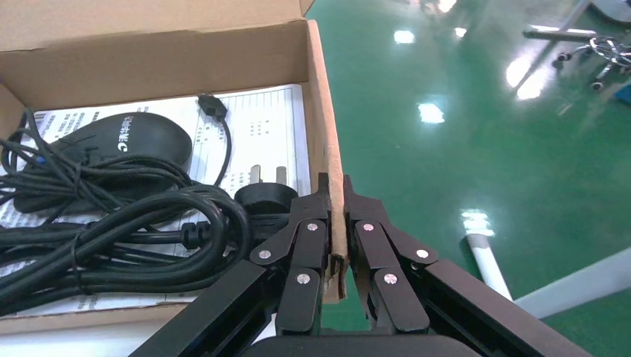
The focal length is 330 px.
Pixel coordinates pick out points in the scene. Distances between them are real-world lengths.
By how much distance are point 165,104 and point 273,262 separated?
0.252 m

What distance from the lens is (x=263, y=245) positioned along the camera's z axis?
105 millimetres

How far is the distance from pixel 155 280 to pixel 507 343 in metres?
0.160

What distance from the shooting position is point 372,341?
0.217ft

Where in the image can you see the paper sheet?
(260,127)

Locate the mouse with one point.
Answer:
(123,141)

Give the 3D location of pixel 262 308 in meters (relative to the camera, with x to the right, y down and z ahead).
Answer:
(-0.016, 0.037, 0.096)

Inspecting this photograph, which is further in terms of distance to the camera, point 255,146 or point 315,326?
point 255,146

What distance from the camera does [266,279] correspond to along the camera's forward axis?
0.095m

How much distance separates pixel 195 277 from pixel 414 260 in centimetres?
11.8

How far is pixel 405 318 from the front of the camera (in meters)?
0.075

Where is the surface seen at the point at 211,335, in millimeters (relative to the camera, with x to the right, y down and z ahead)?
(-25, 37, 78)

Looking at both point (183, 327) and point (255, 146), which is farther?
point (255, 146)

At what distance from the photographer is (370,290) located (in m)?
0.093

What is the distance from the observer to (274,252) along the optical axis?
10.2 cm

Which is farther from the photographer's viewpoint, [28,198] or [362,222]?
[28,198]

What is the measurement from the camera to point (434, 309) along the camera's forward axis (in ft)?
0.313

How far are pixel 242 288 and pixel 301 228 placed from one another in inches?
1.29

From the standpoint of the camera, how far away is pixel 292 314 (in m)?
0.076
